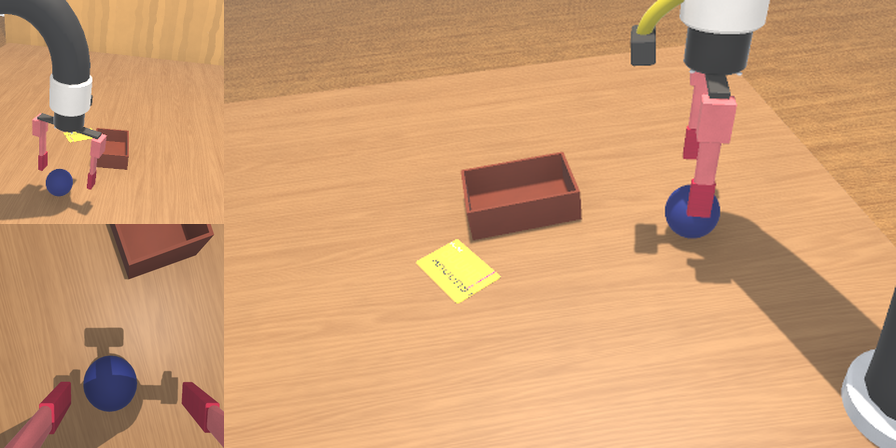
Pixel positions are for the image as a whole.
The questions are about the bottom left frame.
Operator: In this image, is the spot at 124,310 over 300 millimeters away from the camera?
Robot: No
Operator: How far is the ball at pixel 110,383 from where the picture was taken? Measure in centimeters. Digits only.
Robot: 13.6
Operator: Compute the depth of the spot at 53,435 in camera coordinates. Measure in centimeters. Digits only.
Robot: 20.2
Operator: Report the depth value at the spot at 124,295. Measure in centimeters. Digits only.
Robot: 18.9
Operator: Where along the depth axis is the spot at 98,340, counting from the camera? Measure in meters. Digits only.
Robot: 0.194
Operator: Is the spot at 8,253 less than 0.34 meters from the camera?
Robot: Yes
